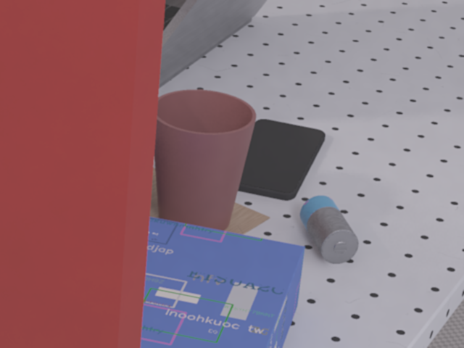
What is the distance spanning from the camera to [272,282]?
107.9 centimetres

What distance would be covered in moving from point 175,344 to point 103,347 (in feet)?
1.245

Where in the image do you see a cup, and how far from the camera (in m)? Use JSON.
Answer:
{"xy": [201, 158], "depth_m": 1.196}

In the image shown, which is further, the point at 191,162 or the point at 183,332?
the point at 191,162

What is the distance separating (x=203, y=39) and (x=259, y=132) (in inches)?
5.85

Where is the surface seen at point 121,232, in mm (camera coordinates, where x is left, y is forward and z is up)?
(45, 590, -24)

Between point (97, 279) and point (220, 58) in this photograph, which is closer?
point (97, 279)

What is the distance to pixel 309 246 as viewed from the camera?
4.088 ft

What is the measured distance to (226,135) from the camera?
118.8 cm

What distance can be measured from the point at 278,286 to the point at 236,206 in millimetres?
230

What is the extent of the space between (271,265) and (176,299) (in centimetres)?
9.0

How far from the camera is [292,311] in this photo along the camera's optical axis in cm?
112.6

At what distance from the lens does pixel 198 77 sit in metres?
1.545

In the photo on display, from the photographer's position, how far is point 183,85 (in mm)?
1521

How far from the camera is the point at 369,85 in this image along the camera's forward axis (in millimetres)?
1566

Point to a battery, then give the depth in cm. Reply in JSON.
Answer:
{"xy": [329, 229], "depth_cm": 121.4}

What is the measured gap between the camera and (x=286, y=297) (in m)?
1.064

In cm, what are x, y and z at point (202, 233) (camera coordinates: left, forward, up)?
(2.3, 113.5, -4.6)

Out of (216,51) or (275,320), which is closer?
(275,320)
